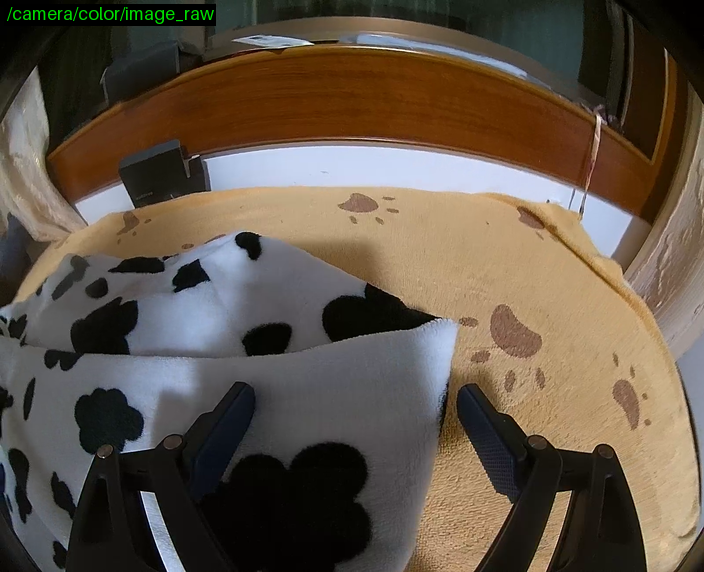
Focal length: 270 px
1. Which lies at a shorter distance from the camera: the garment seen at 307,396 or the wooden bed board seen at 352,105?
The garment
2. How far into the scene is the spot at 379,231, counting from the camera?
22 centimetres
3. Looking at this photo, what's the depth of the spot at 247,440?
9 centimetres
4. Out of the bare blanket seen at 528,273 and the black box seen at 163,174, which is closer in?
The bare blanket
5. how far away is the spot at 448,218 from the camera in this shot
24 centimetres
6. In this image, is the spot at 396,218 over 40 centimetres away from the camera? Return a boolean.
False
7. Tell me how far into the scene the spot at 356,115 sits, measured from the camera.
22 centimetres
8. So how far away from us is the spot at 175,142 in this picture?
21 centimetres
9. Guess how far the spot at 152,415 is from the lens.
10 centimetres
